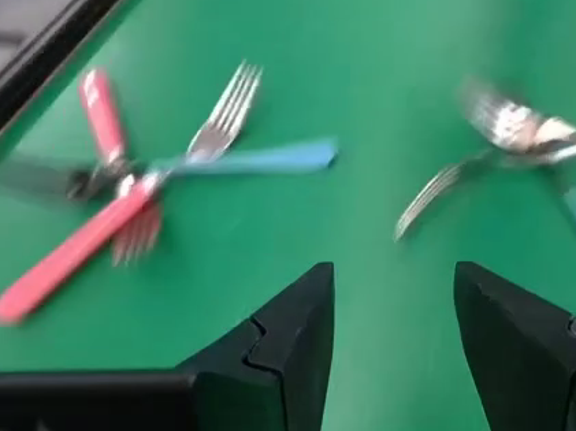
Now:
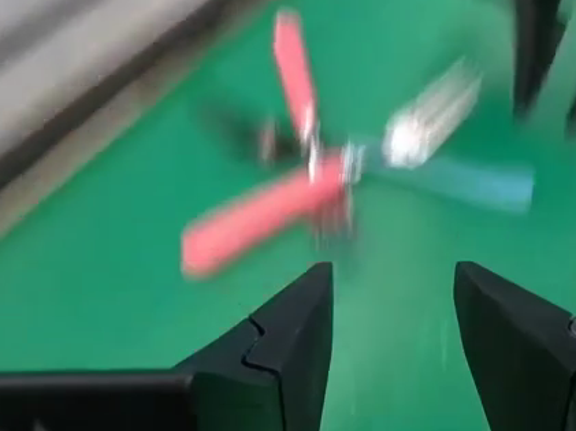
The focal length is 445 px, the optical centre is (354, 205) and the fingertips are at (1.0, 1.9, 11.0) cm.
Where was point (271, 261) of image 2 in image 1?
[86, 287]
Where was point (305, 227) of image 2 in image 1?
[113, 247]
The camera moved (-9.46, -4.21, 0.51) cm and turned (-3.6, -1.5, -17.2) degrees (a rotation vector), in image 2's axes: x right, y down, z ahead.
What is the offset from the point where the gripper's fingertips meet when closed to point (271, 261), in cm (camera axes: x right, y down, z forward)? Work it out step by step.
Match in image 1: (86, 287)
Lens distortion: small
Without the rotation = (86, 287) rotated by (3.6, 1.5, 17.2) degrees = (95, 179)
Disparity in x = 95 - 271 = -176 px
Pixels from centre = 95 - 354 = -259 px
Depth = (focal length · move right - pixels from centre · move ahead) / disparity = (445 · (-9.46) - (-259) · 0.51) / (-176) = (-4209.7 - (-132.09)) / (-176) = -4077.61 / (-176) = 23.2 cm
Right of the camera = (x - centre x) · depth / focal length = (271 - 354) · 23.2 / 445 = -4.3 cm
Down from the camera = (y - centre y) · depth / focal length = (261 - 205) · 23.2 / 445 = 2.9 cm
Offset = (right, down, depth) - fingertips = (-4.3, 2.9, 23.2) - (1.0, 1.9, 11.0) = (-5.3, 1.0, 12.2) cm
Would the fingertips close on that exact spot? no
